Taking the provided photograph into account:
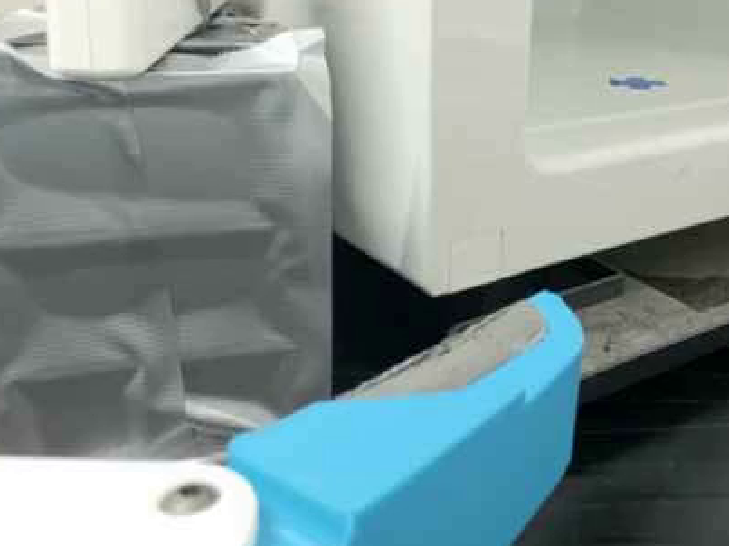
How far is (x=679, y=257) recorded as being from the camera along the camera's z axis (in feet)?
0.998

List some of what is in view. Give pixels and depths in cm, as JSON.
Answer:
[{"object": "white cabinet", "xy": [382, 49], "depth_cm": 21.8}]

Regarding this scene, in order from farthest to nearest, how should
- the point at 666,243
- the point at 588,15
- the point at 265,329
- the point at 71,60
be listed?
the point at 588,15
the point at 666,243
the point at 265,329
the point at 71,60

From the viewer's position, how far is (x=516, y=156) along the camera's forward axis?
0.232 metres

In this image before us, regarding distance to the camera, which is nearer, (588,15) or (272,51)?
(272,51)

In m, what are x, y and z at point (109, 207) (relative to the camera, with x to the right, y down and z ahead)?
(-0.064, -0.017, 0.207)

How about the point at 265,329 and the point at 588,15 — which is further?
the point at 588,15

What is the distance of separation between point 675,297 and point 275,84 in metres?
0.168

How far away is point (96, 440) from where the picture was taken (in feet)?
0.769

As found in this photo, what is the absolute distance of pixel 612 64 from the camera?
37.5 centimetres

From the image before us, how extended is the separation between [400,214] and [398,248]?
0.012 meters

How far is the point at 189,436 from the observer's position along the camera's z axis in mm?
238

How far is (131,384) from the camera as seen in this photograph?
9.01 inches

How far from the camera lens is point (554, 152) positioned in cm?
24.8

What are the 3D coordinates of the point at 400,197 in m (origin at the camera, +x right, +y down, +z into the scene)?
(0.011, -0.022, 0.234)

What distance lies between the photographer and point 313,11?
0.247m

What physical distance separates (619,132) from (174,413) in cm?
17.1

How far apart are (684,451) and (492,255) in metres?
0.085
